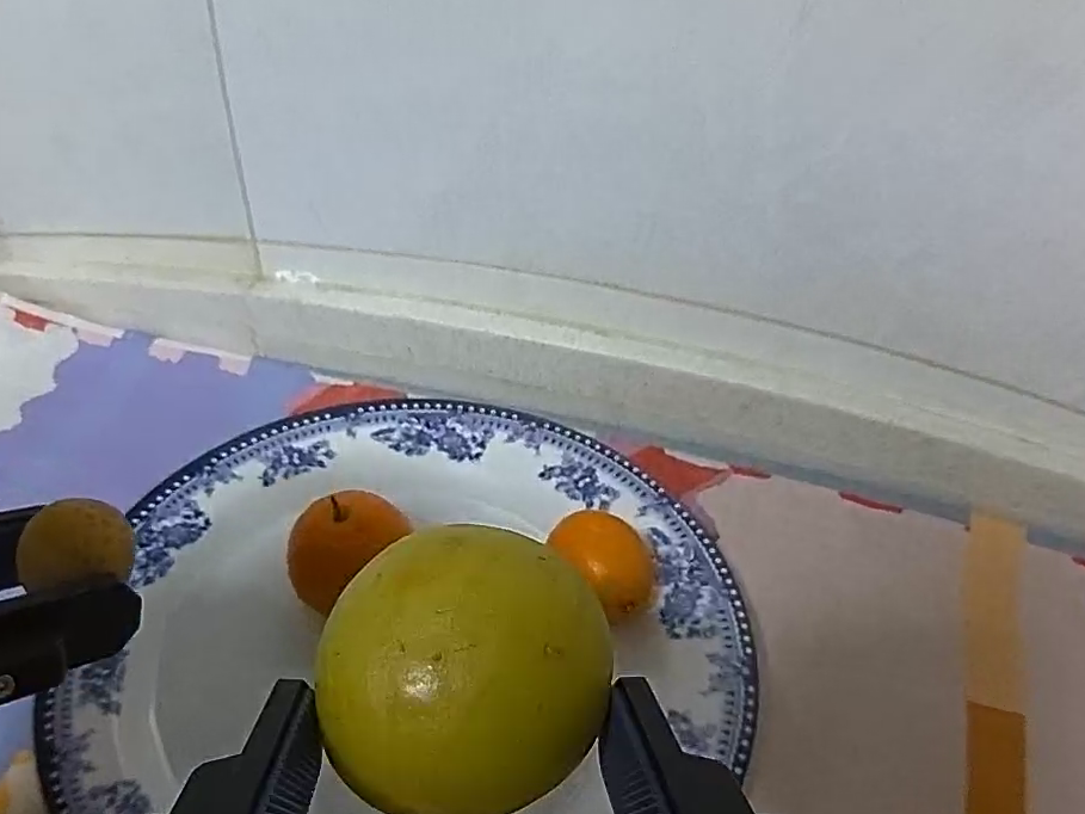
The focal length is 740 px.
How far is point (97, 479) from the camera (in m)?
0.288
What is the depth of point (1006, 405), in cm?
21.3
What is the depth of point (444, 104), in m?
0.231
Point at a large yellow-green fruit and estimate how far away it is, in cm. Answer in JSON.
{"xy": [466, 672], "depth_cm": 10.3}
